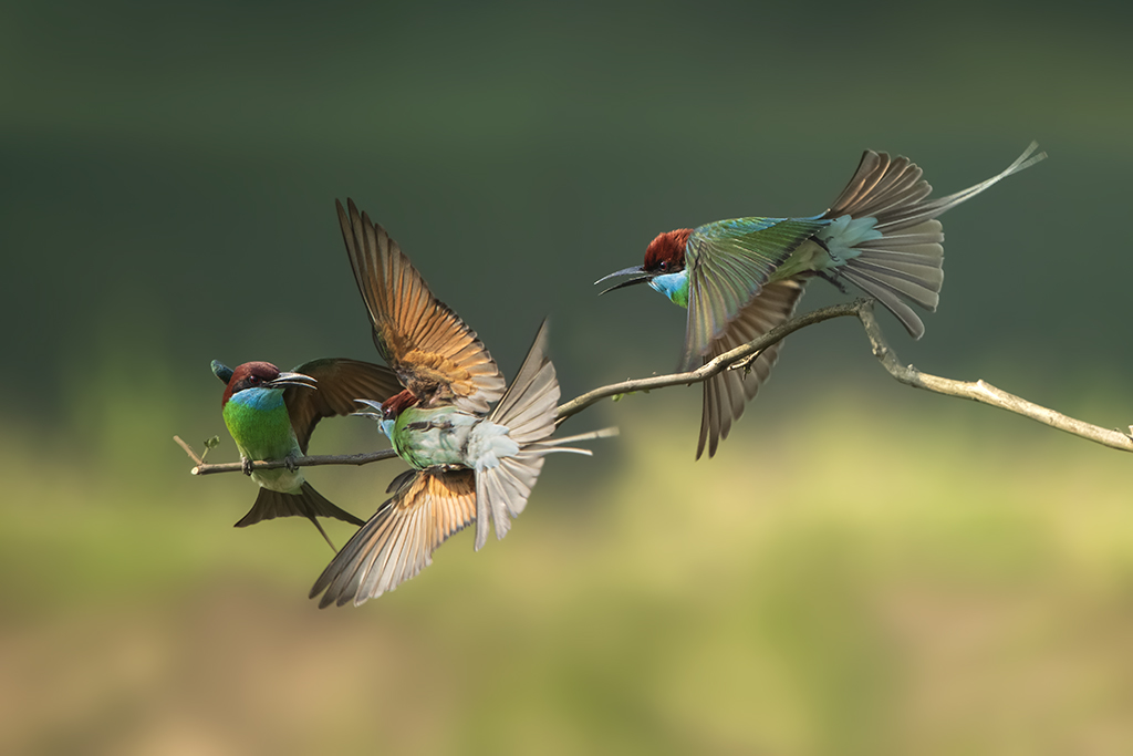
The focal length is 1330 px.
How far is the bee-eater bird located at (792, 254) from me, looking through this camera?

747 mm

